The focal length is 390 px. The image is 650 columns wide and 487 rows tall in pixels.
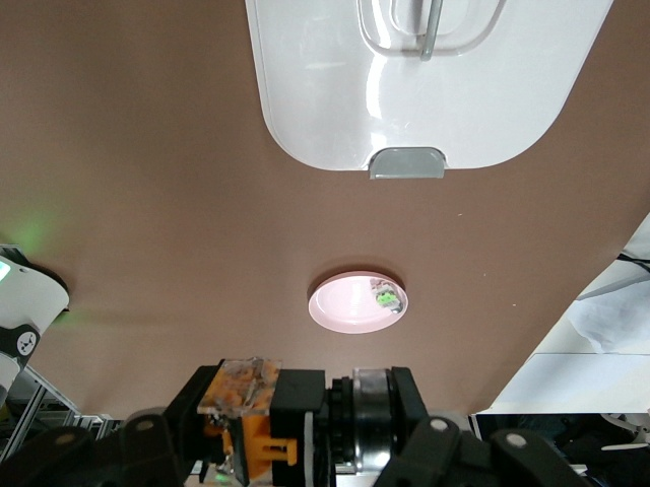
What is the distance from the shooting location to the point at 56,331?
80.7 centimetres

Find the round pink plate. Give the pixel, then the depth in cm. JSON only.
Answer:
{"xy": [345, 308], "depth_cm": 75.0}

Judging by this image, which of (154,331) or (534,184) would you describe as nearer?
(534,184)

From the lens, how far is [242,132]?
1.578 ft

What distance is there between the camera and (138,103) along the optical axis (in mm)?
452

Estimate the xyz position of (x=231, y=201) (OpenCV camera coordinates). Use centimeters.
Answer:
(-13.9, -6.6, 56.2)

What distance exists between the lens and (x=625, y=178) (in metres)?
0.545

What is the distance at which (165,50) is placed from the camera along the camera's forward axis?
40.9cm

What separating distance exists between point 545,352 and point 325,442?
975 millimetres

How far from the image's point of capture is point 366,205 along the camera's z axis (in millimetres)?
573

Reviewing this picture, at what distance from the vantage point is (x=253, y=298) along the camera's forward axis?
2.422 feet

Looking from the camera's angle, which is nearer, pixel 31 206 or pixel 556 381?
pixel 31 206

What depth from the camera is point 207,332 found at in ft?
2.693

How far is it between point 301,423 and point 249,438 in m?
0.017

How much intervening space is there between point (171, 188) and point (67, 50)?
19.2 cm

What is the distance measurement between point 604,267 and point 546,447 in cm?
72.7

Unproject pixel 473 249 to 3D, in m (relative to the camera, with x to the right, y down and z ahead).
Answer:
(0.240, 0.002, 0.648)

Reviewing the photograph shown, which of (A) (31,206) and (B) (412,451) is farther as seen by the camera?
(A) (31,206)
